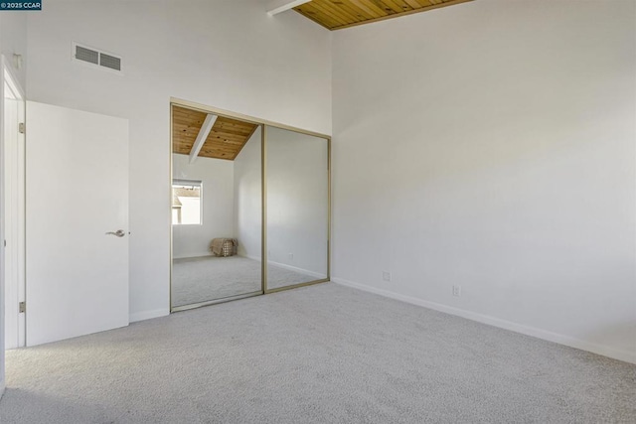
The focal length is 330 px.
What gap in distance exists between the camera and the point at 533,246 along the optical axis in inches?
118

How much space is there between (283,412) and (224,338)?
1.20 m

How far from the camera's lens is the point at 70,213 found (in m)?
2.80

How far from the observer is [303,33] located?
4.71 m

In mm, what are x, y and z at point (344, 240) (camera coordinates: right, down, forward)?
(393, 430, 4859)

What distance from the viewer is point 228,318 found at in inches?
132

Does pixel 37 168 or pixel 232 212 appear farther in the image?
pixel 232 212

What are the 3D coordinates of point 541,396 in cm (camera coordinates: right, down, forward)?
(139, 115, 202)

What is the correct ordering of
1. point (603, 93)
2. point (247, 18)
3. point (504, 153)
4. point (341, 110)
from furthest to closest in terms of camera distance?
point (341, 110)
point (247, 18)
point (504, 153)
point (603, 93)

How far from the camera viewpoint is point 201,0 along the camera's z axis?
3.65 m

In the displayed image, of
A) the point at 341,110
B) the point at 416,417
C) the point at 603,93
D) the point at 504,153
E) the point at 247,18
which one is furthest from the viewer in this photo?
the point at 341,110

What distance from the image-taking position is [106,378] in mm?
2164

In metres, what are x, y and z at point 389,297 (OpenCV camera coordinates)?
(0.92, 1.10, 4.21)

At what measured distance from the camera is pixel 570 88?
2.79 metres

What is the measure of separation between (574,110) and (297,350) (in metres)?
3.08

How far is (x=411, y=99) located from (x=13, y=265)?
424 centimetres

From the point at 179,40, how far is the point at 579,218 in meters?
4.25

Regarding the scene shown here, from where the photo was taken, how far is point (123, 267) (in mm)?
3070

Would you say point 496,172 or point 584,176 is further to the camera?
point 496,172

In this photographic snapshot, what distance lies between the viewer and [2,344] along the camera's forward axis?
6.37 feet

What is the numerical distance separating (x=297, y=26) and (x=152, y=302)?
160 inches

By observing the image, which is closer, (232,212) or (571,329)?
(571,329)

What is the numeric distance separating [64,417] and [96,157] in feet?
6.82
